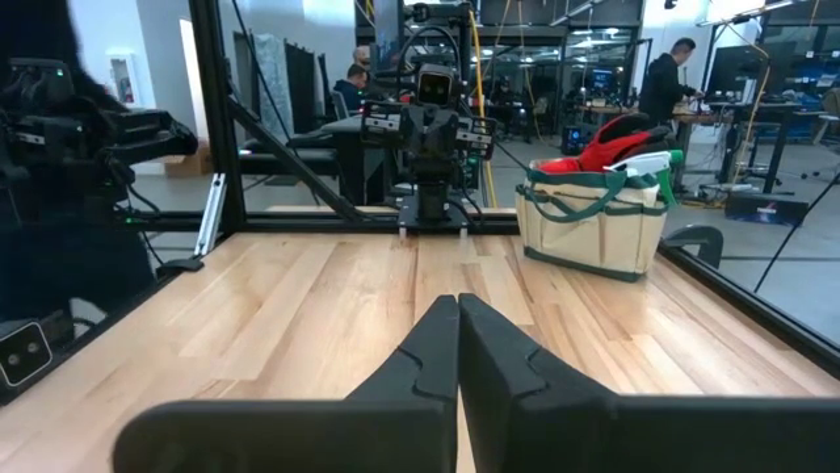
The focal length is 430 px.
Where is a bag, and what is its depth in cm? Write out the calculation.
Position in the image: (591, 214)
Edge pixels: (517, 211), (662, 231)
Span in pixels = sqrt((662 - 517)^2 + (231 - 211)^2) = 146 px
Physical span: about 19.6 cm
Depth = focal length * physical span / span in pixels = 430 * 19.6 / 146 = 57.7 cm
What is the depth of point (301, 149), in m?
1.341
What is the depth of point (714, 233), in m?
0.655
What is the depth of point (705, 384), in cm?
37.4
